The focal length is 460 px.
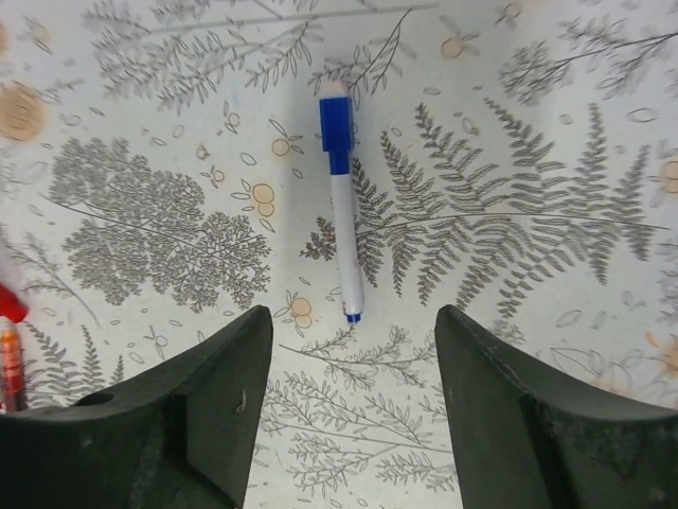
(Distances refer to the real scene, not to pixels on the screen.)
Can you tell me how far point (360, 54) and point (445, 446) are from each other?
0.197 m

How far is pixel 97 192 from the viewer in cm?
24.7

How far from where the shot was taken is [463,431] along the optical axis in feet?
0.366

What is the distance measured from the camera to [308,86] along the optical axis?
0.211 metres

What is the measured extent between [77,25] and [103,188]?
7.9cm

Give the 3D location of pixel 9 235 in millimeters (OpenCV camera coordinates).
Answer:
(-188, -11, 265)

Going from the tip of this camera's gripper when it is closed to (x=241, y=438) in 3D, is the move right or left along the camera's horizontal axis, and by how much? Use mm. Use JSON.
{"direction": "left", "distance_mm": 28}

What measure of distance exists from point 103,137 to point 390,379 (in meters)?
0.193

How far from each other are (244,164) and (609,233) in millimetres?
171

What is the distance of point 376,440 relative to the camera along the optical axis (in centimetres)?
24.3

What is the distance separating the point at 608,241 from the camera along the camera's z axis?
19.6 centimetres

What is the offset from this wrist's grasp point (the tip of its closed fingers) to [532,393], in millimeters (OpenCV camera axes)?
(28, 3, -73)

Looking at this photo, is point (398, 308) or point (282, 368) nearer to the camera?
point (398, 308)

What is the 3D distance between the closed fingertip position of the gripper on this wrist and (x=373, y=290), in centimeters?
7.7

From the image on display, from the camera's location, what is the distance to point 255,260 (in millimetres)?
235

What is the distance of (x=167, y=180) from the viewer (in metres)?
0.236

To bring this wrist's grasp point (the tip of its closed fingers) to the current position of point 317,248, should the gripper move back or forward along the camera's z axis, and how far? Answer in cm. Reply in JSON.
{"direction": "forward", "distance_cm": 7.8}

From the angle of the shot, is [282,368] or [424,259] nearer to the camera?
[424,259]

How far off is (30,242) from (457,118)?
0.791ft

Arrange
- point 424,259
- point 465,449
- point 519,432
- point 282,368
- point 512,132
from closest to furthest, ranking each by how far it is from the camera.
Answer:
point 519,432
point 465,449
point 512,132
point 424,259
point 282,368

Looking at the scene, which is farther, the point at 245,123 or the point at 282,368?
the point at 282,368

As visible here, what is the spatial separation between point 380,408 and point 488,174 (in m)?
0.130

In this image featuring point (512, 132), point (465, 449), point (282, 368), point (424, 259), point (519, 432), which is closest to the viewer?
point (519, 432)

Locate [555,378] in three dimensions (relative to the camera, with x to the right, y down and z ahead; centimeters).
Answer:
(4.2, 2.4, 8.6)

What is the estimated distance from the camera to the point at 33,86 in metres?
0.241

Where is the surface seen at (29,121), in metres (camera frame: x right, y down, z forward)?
(-0.164, -0.070, 0.246)

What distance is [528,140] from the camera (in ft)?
0.639
